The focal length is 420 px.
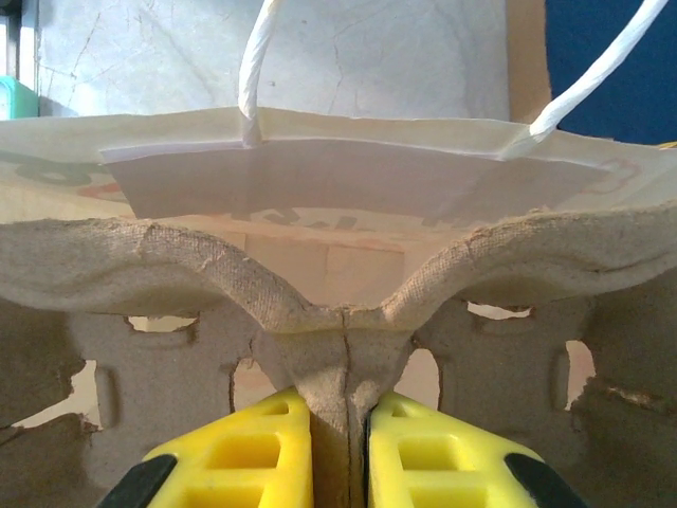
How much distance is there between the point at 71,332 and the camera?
117 mm

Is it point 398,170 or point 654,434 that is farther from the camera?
point 398,170

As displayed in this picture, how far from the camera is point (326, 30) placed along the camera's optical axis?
0.36 m

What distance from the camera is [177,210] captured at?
0.21 metres

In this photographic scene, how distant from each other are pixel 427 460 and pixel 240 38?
1.171 ft

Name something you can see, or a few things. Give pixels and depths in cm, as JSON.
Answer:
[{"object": "brown pulp cup carrier", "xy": [339, 318], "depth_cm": 7.8}]

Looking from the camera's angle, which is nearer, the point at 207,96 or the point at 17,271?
the point at 17,271

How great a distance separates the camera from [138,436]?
0.401 feet

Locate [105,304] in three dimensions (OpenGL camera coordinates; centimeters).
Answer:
(-4.9, -1.0, -8.8)

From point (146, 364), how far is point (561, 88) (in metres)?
0.38

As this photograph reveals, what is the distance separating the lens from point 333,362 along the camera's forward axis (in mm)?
79

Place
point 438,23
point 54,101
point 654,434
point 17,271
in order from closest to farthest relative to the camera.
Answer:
point 17,271 < point 654,434 < point 54,101 < point 438,23

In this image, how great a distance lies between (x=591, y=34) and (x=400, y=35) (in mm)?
170

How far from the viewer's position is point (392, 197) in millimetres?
231

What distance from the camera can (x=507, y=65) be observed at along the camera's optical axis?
390 mm

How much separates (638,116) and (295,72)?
1.016 ft

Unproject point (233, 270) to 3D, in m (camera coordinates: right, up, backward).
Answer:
(-0.018, -0.003, -0.075)

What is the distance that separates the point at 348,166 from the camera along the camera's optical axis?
21.7 cm
